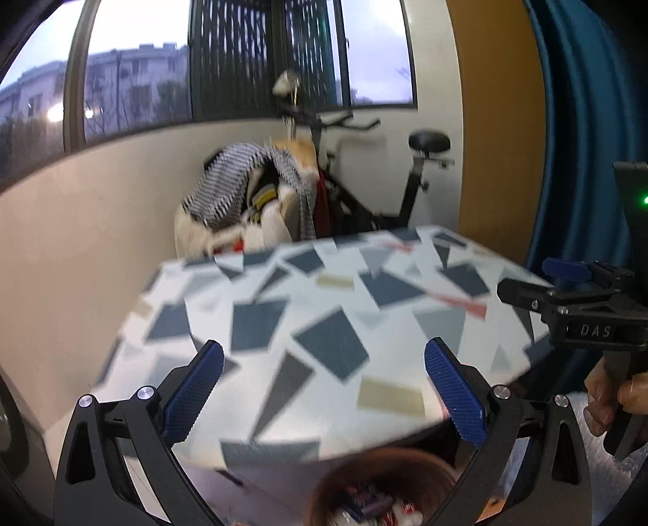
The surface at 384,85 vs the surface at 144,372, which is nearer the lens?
surface at 144,372
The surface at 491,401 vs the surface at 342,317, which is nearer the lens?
surface at 491,401
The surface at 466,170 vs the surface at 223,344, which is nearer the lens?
surface at 223,344
